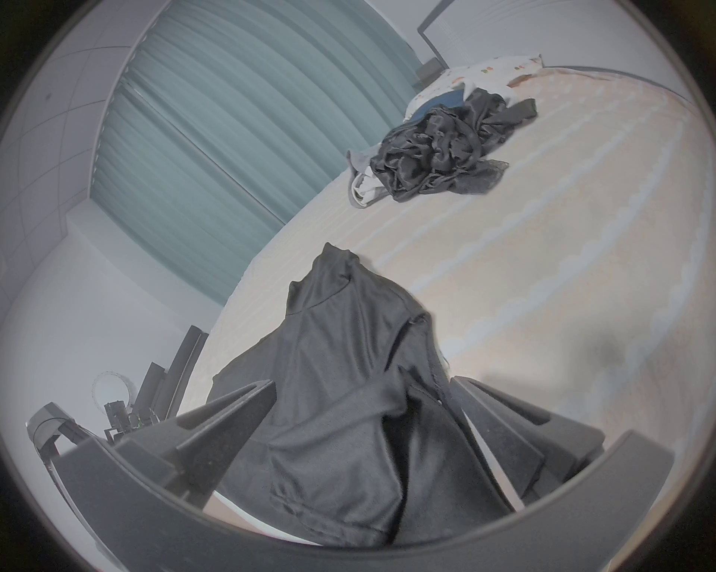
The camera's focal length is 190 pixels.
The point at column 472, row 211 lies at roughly 7.8 inches from the camera.
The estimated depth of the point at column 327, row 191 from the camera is 39.5 inches.
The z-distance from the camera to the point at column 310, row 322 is 10.8 inches.
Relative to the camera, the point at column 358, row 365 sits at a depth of 7.0 inches.
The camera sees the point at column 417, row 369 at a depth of 5.5 inches.
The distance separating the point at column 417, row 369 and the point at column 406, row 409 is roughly 1.3 inches.
